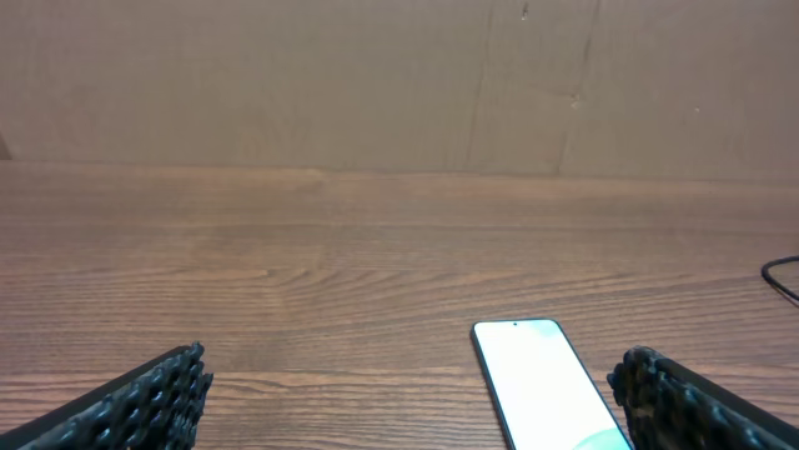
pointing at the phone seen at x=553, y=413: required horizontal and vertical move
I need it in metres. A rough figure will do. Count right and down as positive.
[+0.10, +0.16]
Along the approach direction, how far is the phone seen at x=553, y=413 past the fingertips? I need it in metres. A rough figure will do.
0.12
